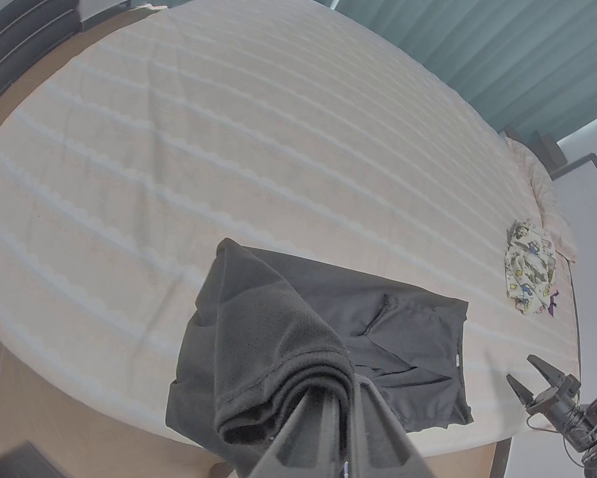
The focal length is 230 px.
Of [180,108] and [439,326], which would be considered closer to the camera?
[439,326]

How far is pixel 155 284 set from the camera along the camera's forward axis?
227mm

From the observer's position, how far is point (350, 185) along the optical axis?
36.7 centimetres

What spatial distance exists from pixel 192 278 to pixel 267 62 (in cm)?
47.7

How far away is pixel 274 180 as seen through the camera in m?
0.32

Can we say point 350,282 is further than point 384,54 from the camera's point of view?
No

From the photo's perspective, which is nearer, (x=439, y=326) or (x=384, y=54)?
(x=439, y=326)

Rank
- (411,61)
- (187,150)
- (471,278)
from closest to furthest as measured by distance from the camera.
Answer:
(187,150)
(471,278)
(411,61)

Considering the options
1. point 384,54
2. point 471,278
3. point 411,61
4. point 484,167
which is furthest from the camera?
point 411,61

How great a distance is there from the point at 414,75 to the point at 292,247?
0.94m

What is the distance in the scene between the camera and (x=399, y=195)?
39.9 centimetres

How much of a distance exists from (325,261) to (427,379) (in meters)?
0.22

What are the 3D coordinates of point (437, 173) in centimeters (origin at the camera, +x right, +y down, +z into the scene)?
(33.3, -16.9, 48.2)

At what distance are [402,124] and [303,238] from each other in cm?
44.2

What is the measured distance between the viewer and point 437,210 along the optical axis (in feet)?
1.39

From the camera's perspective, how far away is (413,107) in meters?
0.59

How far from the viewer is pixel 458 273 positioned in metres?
0.38

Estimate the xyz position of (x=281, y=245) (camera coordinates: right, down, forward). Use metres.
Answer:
(-0.021, 0.009, 0.289)

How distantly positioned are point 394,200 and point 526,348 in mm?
562

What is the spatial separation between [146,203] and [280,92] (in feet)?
1.04

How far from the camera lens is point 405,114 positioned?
21.54 inches

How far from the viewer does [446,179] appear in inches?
19.24

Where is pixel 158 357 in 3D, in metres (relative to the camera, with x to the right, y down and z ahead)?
(-0.149, 0.115, 0.200)
